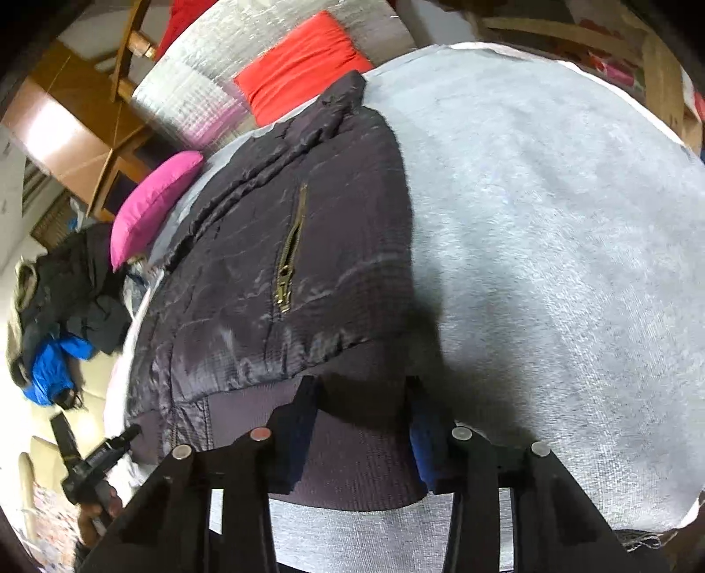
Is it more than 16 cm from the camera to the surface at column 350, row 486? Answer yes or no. no
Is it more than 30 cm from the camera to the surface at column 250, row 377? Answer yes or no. no
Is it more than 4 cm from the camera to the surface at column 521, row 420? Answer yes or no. yes
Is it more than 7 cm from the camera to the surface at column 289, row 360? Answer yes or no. yes
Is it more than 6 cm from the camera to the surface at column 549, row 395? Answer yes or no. yes
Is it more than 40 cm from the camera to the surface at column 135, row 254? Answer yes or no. yes
